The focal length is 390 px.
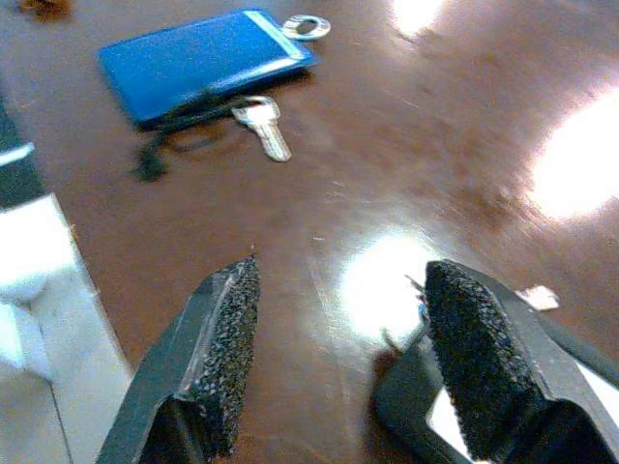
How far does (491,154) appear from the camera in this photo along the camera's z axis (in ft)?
0.631

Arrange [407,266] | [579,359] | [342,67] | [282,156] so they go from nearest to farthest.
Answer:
[579,359]
[407,266]
[282,156]
[342,67]

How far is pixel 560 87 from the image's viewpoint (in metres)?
0.229

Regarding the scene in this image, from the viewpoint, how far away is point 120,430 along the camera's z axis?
2.45 inches

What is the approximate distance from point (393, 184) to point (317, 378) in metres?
0.093

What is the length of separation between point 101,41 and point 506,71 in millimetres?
249

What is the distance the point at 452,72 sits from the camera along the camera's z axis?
0.234 metres

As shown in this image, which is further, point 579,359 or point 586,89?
point 586,89

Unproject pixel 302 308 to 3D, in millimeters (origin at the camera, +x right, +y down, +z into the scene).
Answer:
(-2, 30, 143)

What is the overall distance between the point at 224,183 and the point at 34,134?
0.333ft

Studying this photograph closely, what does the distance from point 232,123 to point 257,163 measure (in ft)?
0.105

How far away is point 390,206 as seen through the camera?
0.565 feet

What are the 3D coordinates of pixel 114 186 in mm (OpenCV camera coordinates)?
(-87, -17, 176)

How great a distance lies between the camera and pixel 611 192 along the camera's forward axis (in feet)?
0.586

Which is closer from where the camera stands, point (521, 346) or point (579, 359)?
point (521, 346)

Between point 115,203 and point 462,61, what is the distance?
8.42 inches

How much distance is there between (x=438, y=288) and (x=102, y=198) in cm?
14.5

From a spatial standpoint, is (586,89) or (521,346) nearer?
(521,346)

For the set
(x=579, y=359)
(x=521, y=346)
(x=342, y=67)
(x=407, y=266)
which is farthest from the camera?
(x=342, y=67)

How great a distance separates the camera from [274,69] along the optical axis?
0.712 feet

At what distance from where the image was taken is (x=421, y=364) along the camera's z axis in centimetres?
12.6

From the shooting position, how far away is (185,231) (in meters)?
0.162

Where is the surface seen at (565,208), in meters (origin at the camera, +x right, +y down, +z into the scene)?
(0.114, -0.007, 0.173)
